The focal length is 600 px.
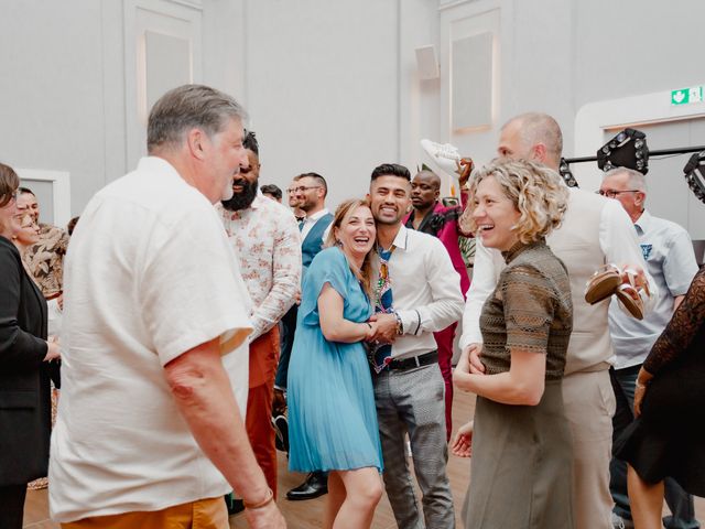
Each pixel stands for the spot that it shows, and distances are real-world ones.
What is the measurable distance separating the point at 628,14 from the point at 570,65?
0.65m

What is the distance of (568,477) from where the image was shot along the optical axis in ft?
5.29

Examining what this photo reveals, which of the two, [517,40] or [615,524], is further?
[517,40]

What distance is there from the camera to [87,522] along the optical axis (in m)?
1.19

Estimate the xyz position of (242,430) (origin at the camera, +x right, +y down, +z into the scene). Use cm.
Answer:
(-21, 31, 115)

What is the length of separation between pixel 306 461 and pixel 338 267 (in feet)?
2.36

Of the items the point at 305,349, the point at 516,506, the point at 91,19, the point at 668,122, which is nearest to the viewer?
the point at 516,506

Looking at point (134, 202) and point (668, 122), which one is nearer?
point (134, 202)

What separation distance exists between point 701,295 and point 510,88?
5.05 metres

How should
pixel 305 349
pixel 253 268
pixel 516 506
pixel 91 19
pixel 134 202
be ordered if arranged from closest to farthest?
pixel 134 202, pixel 516 506, pixel 305 349, pixel 253 268, pixel 91 19

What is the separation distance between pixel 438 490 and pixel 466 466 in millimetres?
1519

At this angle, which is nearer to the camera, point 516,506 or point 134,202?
point 134,202

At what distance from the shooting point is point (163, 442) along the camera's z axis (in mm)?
1161

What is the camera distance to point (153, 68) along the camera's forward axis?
7.40 meters

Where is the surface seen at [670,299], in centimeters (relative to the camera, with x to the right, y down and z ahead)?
(167, 18, 318)

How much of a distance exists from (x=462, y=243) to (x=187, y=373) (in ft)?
11.5

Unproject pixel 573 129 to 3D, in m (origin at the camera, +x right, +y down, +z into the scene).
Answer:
(2.17, -1.33, 5.94)

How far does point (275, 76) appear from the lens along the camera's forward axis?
7727 millimetres

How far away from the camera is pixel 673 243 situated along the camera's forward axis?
3105mm

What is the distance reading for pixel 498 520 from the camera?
60.2 inches

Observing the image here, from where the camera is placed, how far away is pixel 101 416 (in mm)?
1146

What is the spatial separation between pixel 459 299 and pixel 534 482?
1.07m

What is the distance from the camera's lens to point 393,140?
7.31 m
